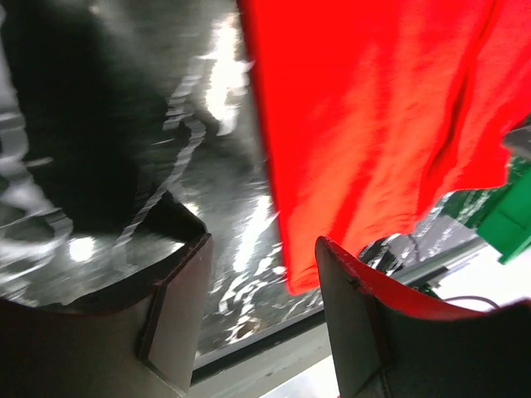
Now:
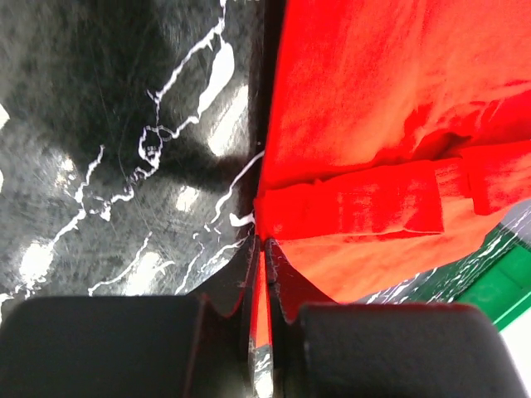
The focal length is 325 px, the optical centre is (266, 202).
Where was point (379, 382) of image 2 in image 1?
on the gripper
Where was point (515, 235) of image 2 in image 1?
out of view
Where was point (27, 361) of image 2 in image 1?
on the gripper
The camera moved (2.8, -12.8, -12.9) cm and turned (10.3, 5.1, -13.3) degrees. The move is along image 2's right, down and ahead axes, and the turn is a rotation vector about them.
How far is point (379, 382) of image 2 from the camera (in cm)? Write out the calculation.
Same point in image 1: it moves with the camera, so can't triangulate
Depth ≈ 3.3 cm
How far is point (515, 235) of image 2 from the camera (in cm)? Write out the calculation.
Same point in image 1: out of view, so can't triangulate
Depth ≈ 48.1 cm
